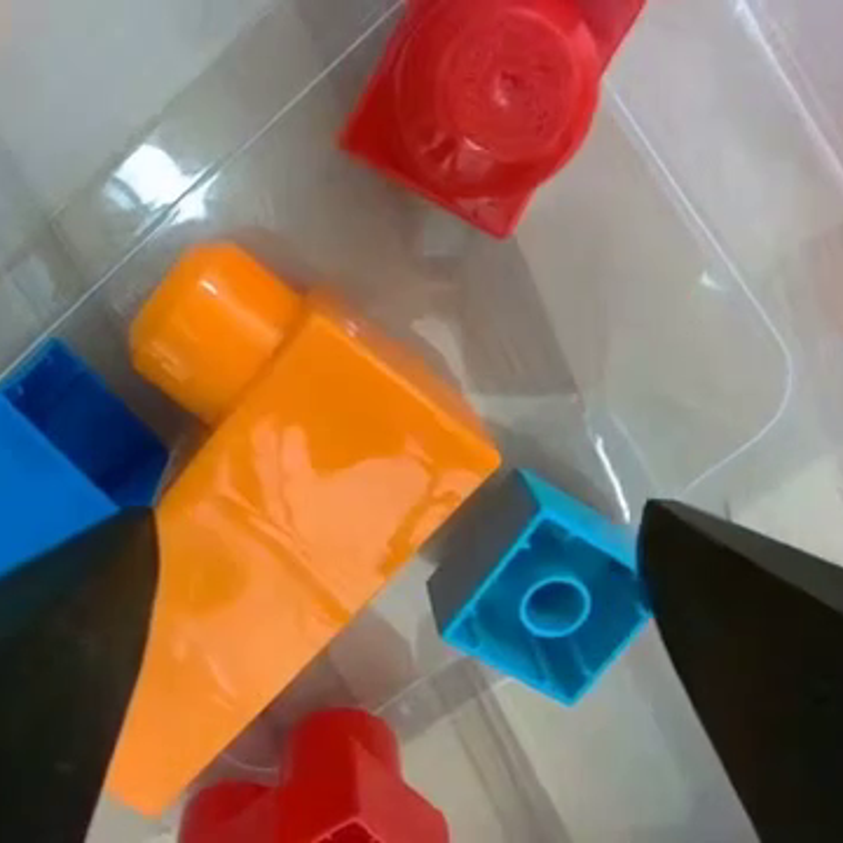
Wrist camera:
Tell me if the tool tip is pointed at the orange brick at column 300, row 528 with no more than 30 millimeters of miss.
yes
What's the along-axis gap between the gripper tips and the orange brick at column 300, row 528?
Still 12 millimeters.
